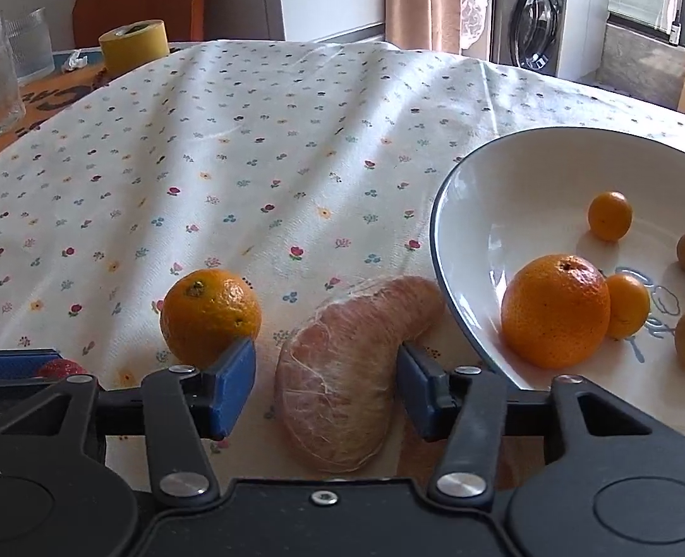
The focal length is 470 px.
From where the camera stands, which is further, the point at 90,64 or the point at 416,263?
the point at 90,64

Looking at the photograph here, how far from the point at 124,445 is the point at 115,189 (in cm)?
18.7

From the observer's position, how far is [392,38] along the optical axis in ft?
3.589

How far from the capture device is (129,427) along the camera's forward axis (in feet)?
0.274

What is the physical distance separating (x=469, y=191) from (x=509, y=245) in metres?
0.032

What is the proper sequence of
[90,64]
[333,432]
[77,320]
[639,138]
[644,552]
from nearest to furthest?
[644,552]
[333,432]
[77,320]
[639,138]
[90,64]

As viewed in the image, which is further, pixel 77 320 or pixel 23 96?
pixel 23 96

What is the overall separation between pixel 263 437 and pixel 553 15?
2046 millimetres

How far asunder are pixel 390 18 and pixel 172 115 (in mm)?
949

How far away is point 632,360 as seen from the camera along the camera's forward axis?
6.49 inches

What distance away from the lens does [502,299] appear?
0.185 metres

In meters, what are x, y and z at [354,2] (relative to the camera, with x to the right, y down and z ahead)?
(0.035, -0.657, 0.990)

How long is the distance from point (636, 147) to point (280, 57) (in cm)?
36.2

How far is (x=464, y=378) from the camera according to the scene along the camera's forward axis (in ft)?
0.327

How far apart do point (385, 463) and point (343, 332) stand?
44 mm

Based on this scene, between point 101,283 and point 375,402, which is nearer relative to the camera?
point 375,402

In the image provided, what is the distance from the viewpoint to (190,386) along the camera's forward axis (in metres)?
0.095

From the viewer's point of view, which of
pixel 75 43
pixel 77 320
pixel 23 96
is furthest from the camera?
pixel 75 43

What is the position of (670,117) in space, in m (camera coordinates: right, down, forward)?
(0.308, -0.140, 0.340)

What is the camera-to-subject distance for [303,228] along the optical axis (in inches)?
9.29

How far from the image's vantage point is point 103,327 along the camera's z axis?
0.194m

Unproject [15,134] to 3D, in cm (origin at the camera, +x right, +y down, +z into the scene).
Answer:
(-33.4, -14.0, 38.0)

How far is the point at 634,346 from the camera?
0.556 feet
